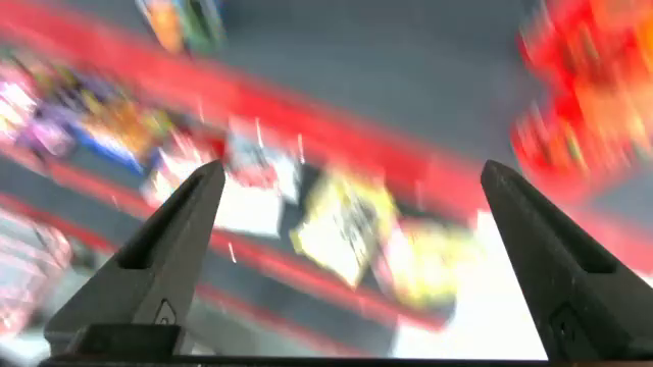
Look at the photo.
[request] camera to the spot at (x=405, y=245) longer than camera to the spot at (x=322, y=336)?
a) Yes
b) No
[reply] b
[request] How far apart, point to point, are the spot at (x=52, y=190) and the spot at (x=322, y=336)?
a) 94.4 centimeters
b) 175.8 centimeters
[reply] a
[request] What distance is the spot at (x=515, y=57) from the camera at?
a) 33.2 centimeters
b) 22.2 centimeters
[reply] a
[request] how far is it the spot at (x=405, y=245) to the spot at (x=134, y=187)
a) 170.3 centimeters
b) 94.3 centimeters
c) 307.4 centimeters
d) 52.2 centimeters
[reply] d
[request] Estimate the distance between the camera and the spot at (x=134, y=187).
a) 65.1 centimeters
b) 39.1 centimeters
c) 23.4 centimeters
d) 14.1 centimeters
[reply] a
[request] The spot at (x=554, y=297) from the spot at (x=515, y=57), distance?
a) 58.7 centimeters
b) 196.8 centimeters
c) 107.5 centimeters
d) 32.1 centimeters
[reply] d
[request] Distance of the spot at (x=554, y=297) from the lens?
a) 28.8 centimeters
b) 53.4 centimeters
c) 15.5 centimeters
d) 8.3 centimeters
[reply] d
